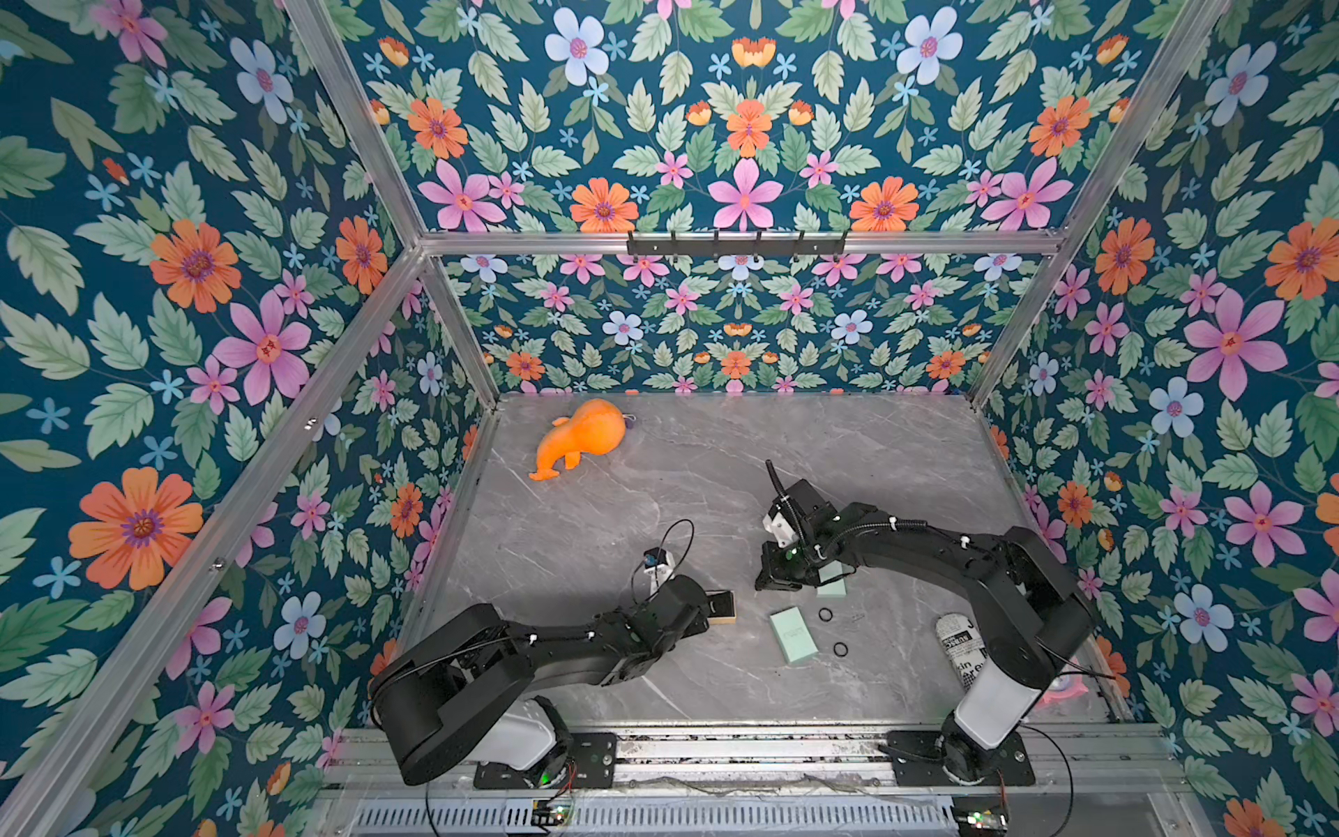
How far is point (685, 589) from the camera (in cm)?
70.2
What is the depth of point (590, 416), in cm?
106.7
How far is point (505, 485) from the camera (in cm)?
107.2
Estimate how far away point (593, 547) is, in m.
0.983
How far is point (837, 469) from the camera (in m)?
1.099
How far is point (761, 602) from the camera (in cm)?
91.4
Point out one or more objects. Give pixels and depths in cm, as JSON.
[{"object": "orange plush toy", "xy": [598, 427], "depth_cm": 108.3}]
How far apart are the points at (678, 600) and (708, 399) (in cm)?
63.2
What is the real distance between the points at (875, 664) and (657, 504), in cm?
49.1
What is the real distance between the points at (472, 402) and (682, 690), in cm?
81.3
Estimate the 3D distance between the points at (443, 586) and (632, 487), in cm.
39.4
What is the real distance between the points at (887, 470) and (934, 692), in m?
0.443
